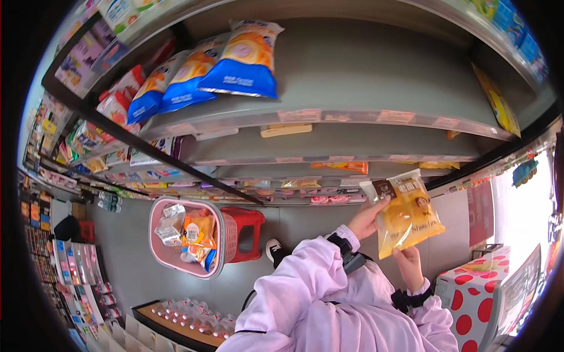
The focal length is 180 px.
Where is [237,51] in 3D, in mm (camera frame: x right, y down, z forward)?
(-74, -164, 195)

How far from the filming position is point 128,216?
1.561 meters

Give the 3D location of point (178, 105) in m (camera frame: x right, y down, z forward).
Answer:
(-0.176, -0.102, 0.222)

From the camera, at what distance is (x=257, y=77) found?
0.214 meters

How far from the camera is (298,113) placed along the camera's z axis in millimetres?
228

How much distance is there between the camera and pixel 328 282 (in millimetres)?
271

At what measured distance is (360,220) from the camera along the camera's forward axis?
1.247 feet

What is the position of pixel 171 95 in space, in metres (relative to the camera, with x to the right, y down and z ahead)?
(-0.188, -0.119, 0.214)

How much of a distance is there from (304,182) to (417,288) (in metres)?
0.546

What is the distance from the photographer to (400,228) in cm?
33.0

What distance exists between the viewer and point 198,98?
0.718 ft

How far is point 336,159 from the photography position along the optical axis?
15.50 inches

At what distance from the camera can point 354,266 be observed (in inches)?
13.19
